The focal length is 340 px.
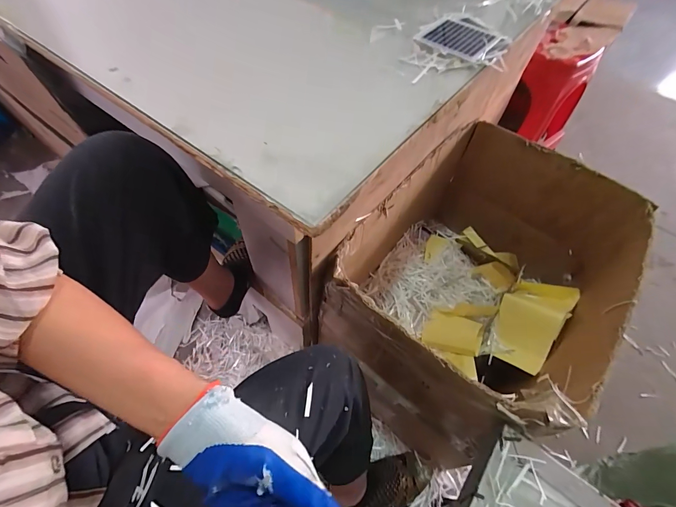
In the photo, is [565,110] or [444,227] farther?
[565,110]

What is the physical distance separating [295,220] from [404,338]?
27.3cm

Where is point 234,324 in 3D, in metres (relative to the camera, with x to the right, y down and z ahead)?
(-0.320, 0.220, 1.057)

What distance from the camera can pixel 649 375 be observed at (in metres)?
1.036

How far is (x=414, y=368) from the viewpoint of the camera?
1.794 feet

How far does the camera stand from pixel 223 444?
0.809 ft

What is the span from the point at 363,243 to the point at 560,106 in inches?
44.81

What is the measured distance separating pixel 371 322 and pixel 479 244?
0.540m

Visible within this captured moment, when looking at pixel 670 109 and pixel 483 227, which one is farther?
pixel 670 109

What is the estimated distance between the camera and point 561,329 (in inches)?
27.47

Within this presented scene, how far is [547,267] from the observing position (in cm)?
89.3

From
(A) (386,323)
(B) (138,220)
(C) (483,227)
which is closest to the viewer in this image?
(B) (138,220)

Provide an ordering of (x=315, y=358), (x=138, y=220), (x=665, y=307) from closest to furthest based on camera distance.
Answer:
(x=138, y=220) < (x=315, y=358) < (x=665, y=307)

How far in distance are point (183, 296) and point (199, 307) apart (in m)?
0.068

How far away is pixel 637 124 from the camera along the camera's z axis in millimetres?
1478

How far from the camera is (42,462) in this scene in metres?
0.218

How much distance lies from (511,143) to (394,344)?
540 mm

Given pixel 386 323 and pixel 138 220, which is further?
pixel 386 323

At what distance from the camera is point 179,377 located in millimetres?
270

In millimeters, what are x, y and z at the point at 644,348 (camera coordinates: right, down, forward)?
(967, 299, 1078)

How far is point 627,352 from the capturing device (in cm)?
106.8

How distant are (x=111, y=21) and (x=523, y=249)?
125.2cm

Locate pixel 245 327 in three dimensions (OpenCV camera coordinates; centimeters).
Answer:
(-28.4, 22.9, 105.3)
